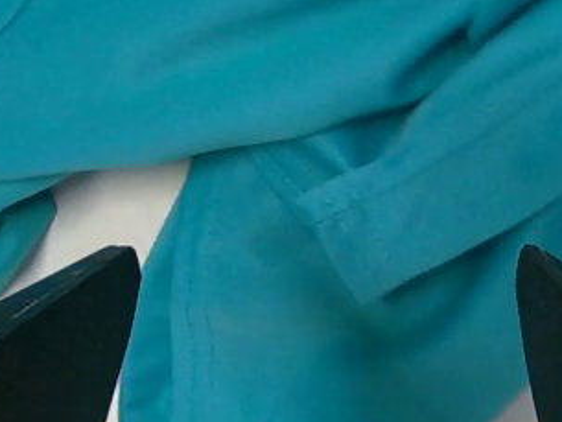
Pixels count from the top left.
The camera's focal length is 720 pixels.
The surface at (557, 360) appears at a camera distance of 11.8cm.
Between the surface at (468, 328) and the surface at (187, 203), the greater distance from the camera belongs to the surface at (187, 203).
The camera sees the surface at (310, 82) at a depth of 21.5cm.
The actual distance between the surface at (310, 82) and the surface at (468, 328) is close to 9.2cm.
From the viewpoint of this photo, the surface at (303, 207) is 21.3cm away.
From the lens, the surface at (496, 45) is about 19.8cm away.
